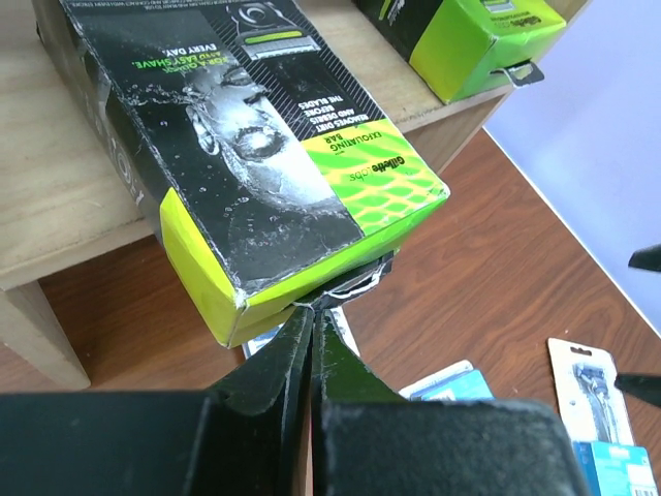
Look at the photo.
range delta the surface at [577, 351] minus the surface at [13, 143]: 13.4 inches
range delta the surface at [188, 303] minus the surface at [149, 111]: 9.2 inches
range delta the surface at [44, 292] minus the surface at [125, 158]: 7.0 inches
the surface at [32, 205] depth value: 6.1 inches
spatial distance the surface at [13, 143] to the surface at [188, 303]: 9.0 inches
